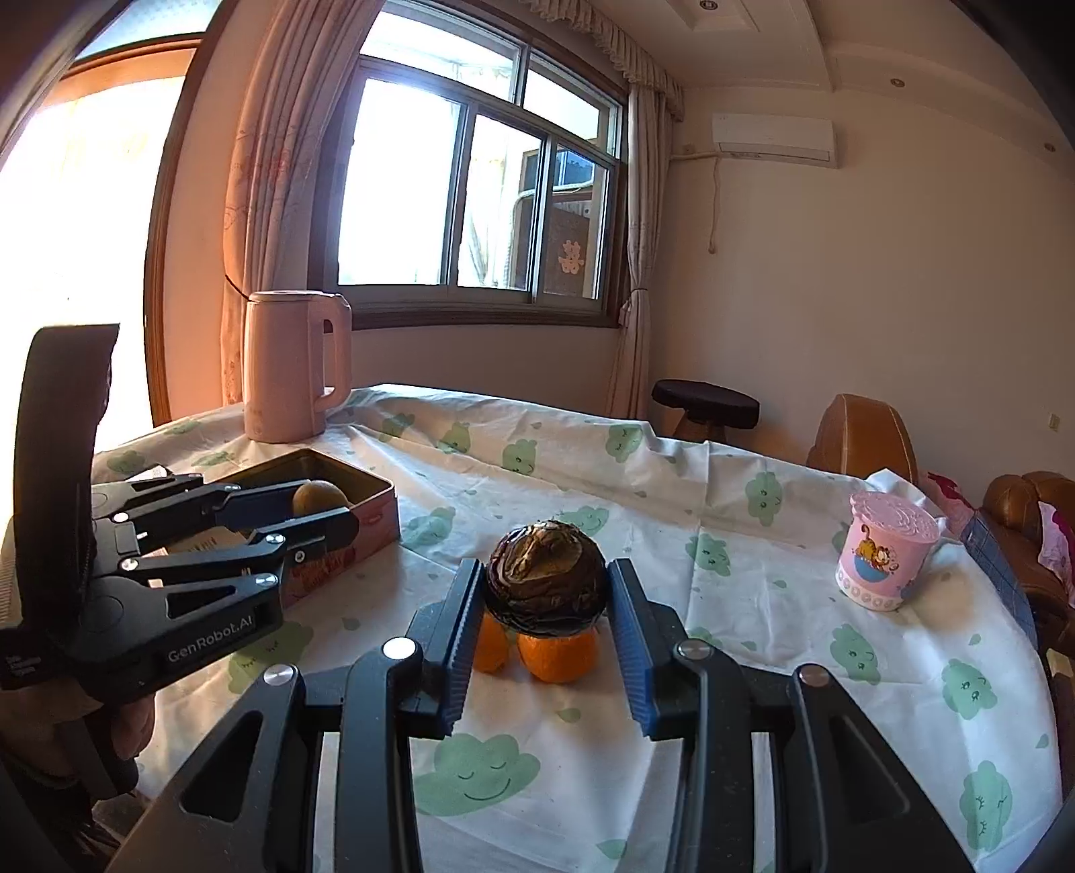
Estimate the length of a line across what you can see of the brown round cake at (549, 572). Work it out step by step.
Real span ≈ 3.4 cm
Edge pixels: (538, 636), (558, 521)
Apparent span = √((558 − 538)² + (636 − 521)²) = 117 px
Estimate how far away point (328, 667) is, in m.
0.202
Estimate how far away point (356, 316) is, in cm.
122.4
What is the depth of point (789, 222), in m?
1.801
